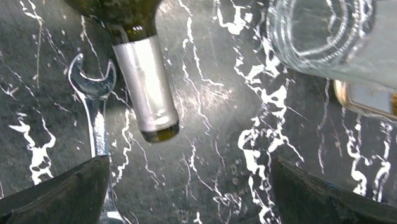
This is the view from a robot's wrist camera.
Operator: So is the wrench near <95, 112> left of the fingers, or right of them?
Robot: left
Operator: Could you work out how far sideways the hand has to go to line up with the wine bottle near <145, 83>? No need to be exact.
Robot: left: 3 centimeters
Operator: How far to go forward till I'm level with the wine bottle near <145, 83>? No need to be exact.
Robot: 5 centimeters
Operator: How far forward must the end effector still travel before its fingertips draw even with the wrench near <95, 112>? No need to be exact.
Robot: 7 centimeters
